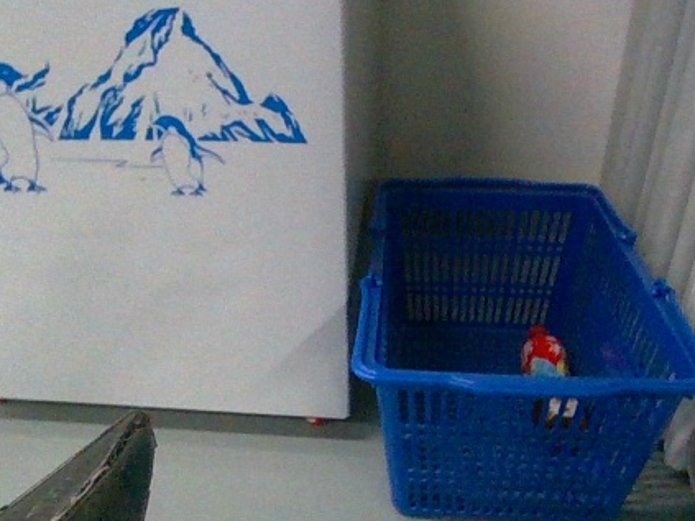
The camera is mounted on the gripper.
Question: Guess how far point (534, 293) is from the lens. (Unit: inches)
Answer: It's about 39.2in away.

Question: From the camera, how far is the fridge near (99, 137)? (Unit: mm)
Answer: The depth is 653mm.

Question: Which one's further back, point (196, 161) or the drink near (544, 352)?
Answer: The drink near (544, 352) sits farther back.

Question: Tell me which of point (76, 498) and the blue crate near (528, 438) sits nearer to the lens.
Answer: Point (76, 498), it seems.

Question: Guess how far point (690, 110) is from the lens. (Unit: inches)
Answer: Close to 29.5in.

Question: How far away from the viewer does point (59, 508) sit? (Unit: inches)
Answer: Looks like 3.0in.

